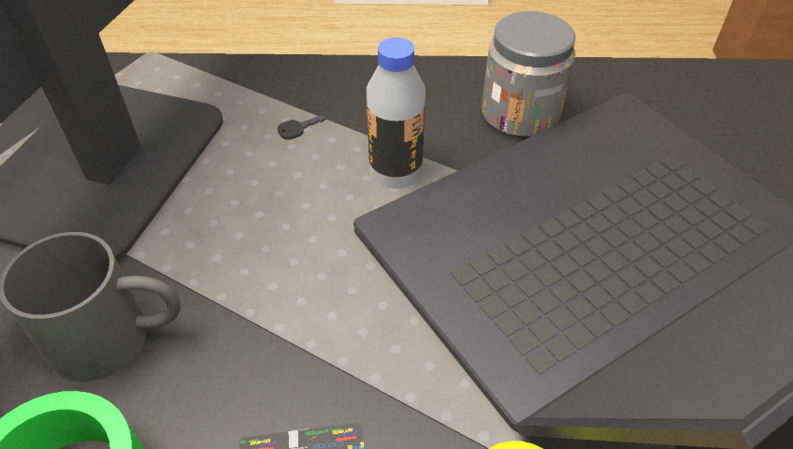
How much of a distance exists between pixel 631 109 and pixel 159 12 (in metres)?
2.214

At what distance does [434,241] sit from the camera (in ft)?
1.885

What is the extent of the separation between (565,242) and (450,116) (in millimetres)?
206

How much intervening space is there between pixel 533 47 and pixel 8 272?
467 mm

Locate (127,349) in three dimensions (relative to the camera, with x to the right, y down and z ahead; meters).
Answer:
(-0.201, 0.094, 0.504)

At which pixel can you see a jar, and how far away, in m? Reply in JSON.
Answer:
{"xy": [527, 72], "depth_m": 0.624}

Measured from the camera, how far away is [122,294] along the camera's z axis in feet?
1.579

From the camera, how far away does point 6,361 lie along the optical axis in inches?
20.18

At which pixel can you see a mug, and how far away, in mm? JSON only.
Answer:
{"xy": [93, 323], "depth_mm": 462}

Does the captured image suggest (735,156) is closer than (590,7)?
Yes

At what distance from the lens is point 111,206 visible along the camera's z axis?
0.604 metres

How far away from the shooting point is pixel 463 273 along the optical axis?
55.1cm

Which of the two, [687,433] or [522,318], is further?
[522,318]

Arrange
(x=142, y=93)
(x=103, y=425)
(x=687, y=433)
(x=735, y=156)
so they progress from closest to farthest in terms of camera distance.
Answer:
1. (x=687, y=433)
2. (x=103, y=425)
3. (x=735, y=156)
4. (x=142, y=93)

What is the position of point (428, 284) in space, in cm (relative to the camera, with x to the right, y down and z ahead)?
(2.6, 4.9, 54.4)

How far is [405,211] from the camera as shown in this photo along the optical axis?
1.961 feet

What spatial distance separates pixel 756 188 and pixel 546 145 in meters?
0.193

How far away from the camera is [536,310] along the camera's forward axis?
52.7 cm

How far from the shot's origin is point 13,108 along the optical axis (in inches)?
20.71
